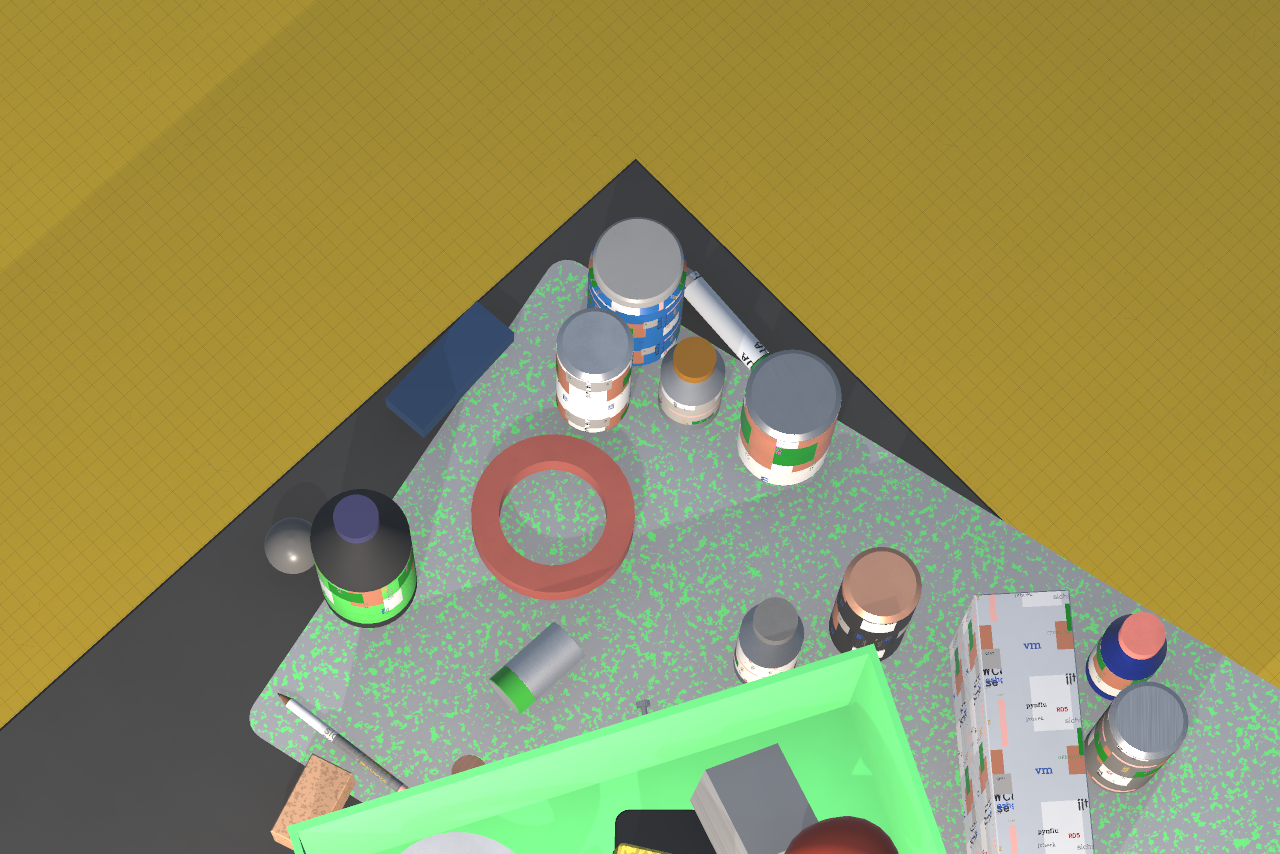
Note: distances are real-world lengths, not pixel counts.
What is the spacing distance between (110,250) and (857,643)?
3.931 feet

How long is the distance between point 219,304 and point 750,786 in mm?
1174

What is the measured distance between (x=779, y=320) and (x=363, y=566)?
390 mm

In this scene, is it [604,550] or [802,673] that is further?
[604,550]

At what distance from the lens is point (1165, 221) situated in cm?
342.8

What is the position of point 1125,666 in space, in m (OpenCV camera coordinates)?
(0.329, 0.163, 2.410)

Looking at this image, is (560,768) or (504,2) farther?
(504,2)

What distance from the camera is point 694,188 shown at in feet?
11.240

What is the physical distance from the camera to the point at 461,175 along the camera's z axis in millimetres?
3424

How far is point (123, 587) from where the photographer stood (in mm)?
3303

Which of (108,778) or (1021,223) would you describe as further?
(1021,223)

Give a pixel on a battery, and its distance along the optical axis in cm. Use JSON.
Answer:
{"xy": [536, 668], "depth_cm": 245.9}

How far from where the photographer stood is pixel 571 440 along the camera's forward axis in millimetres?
2514

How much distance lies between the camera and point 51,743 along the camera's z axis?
97.24 inches

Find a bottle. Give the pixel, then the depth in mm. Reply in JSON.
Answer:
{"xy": [691, 384], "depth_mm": 2460}

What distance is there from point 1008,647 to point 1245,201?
3.952 ft

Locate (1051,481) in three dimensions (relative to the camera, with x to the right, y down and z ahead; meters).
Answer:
(0.389, 0.051, 3.353)

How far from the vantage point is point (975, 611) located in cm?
235.2

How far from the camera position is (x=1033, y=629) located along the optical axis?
2344mm
